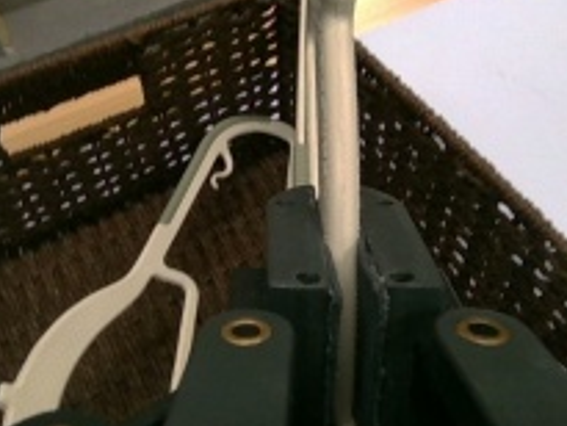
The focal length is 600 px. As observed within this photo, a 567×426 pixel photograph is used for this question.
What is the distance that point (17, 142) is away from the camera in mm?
431

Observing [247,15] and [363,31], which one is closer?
[247,15]

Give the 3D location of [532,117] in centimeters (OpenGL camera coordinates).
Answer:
(17.7, 6.8, -43.1)

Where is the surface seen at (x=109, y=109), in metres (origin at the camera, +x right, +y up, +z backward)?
(-0.134, 0.080, -0.455)

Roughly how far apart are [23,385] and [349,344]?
0.189 m

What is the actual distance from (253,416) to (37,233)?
0.332m

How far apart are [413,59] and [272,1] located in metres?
0.174

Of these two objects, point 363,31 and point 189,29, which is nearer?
point 189,29

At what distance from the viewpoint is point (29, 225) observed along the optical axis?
350mm

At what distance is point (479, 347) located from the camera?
70mm

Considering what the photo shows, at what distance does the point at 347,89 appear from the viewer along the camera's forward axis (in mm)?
89

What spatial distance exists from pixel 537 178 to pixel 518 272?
17.1 cm

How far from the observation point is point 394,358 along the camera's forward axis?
0.081 metres

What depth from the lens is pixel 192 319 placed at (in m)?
0.298

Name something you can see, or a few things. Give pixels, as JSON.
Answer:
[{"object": "pale bare wood strip", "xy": [70, 112]}]

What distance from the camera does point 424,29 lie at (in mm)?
490

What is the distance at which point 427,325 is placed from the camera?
0.080 metres

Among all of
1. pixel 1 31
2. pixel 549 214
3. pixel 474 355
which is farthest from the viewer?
pixel 1 31
